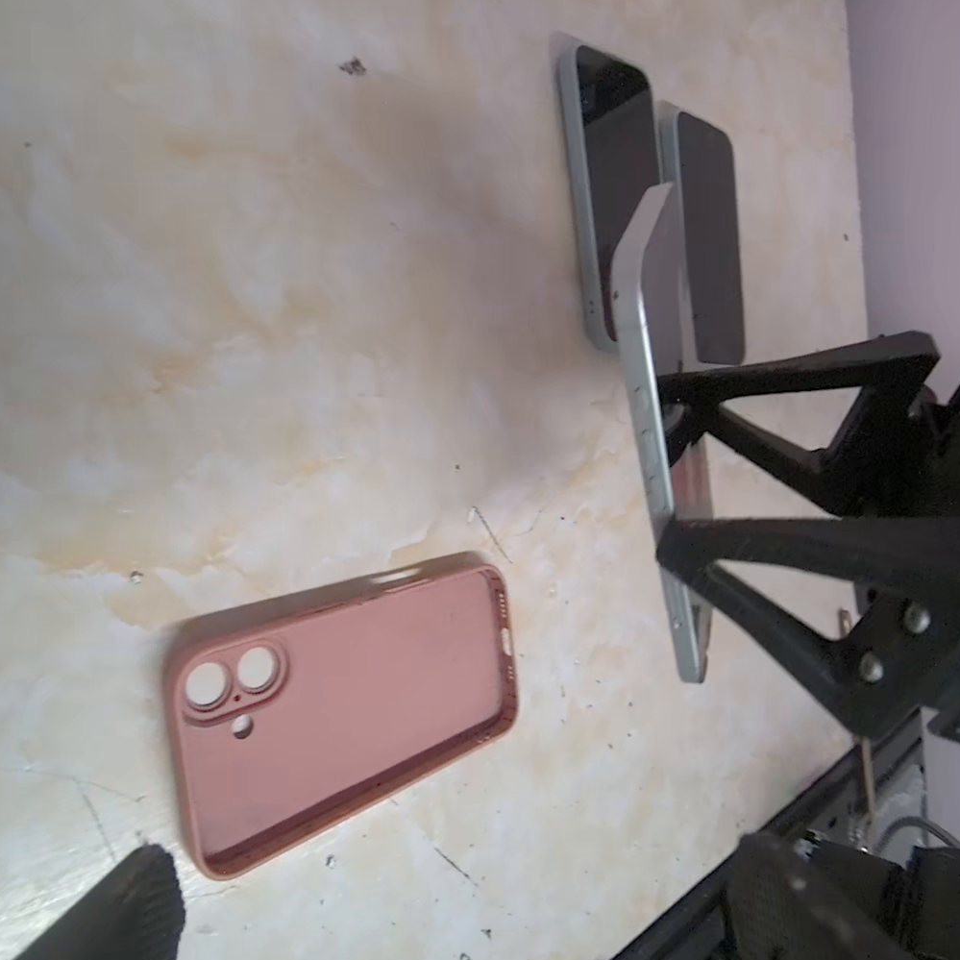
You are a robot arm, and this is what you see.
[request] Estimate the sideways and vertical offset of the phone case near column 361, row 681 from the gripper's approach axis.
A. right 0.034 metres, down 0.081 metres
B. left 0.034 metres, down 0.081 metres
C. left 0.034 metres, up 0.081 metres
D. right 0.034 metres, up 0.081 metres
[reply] B.
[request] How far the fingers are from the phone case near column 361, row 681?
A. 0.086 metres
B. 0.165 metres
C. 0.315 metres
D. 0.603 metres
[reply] B.
